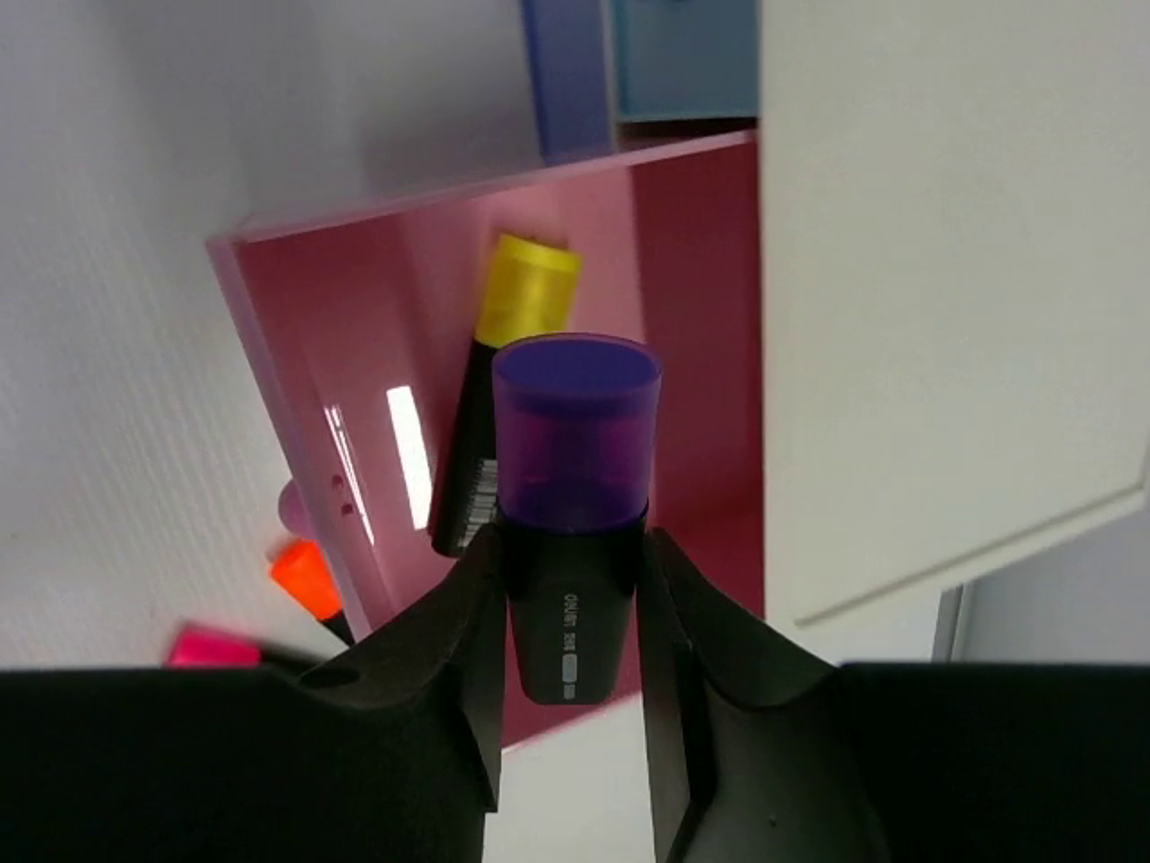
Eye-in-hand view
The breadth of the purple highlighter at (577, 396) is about 2.7 centimeters.
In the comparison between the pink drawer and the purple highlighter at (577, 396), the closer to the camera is the purple highlighter.
